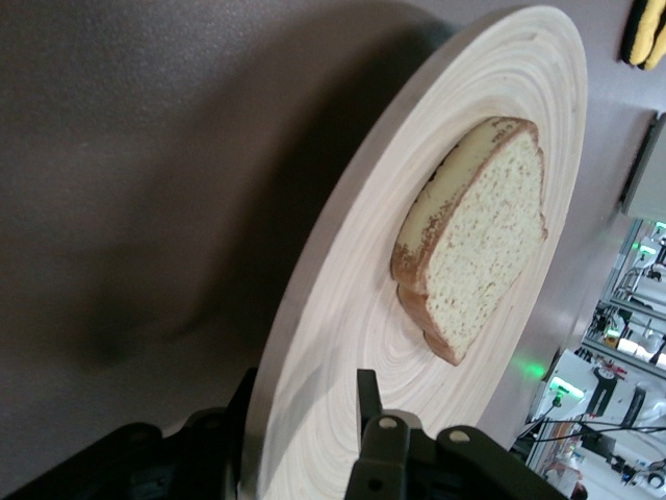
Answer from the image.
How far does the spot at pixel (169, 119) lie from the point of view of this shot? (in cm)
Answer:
10.8 centimetres
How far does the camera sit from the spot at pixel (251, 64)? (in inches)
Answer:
4.7 inches
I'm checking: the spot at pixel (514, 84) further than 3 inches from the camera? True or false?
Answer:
true
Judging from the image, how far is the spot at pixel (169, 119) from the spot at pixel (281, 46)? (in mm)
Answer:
44 millimetres
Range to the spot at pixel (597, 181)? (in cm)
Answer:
65.5 centimetres
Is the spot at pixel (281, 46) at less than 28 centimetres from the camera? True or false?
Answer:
true
